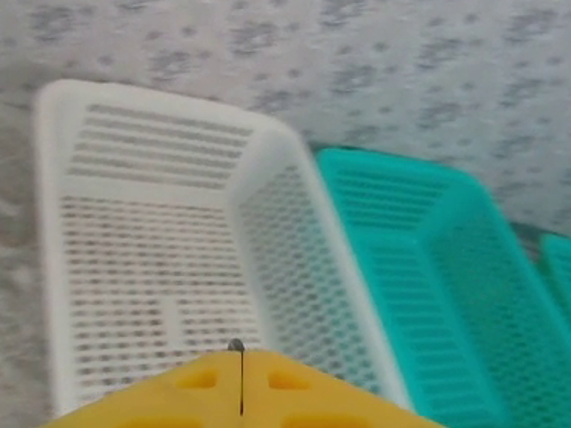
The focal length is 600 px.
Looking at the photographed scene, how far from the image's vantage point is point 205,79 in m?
0.58

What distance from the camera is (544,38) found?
1.944ft

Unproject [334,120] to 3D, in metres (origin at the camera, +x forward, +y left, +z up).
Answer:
(0.649, -0.053, 0.102)

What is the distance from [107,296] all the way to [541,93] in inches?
19.38

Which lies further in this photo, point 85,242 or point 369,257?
point 369,257

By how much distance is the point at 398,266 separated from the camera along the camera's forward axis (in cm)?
73.4

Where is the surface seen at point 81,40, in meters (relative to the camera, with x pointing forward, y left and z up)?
(0.530, 0.190, 0.162)

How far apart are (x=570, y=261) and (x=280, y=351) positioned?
0.43 m

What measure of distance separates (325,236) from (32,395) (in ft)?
0.90

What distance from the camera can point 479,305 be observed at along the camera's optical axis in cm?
71.4

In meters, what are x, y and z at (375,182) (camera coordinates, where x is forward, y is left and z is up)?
(0.673, -0.099, 0.035)

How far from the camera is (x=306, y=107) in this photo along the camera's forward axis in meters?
0.63

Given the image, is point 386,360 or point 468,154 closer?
point 386,360

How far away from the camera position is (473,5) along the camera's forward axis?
0.55m

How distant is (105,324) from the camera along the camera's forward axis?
0.48 meters

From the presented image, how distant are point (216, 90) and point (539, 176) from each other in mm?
427

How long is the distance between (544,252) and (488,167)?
11.7 cm

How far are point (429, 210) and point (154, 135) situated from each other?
1.209 feet

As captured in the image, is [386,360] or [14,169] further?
[14,169]

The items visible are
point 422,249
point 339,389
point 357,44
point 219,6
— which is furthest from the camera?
point 422,249

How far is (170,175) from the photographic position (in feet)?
1.92

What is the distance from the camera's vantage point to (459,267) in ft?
2.43

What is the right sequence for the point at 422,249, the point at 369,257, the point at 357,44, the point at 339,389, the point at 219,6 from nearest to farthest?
1. the point at 339,389
2. the point at 219,6
3. the point at 357,44
4. the point at 369,257
5. the point at 422,249
